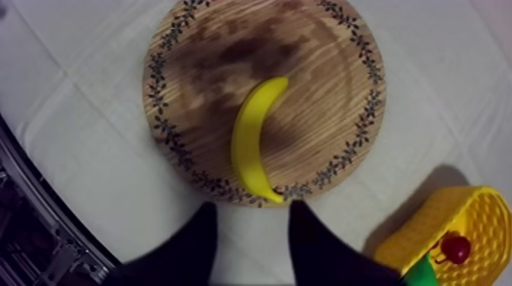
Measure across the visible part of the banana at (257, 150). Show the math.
Physical span ≈ 12.4 cm
Opposite edges: (256, 194), (261, 83)
Span in pixels = √((261 − 256)² + (194 − 83)²) = 111 px
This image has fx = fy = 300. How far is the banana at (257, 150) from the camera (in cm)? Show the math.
Depth = focal length × physical span / span in pixels = 300 × 12.4 / 111 = 33.5 cm
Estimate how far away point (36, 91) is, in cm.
32.3
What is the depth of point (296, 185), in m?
0.35
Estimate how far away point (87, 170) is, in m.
0.34
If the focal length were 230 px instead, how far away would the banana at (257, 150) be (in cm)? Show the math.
Depth = focal length × physical span / span in pixels = 230 × 12.4 / 111 = 25.7 cm
